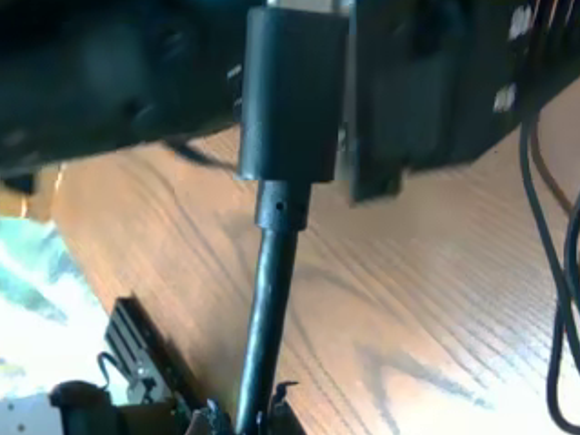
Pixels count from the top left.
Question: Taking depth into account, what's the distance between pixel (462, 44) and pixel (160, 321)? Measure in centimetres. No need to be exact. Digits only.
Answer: 57

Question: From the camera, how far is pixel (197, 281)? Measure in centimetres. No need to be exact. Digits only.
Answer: 61

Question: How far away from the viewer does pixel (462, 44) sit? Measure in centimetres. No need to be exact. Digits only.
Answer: 13

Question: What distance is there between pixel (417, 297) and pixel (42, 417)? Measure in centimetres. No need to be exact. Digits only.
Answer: 30

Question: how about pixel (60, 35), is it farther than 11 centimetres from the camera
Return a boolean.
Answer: true

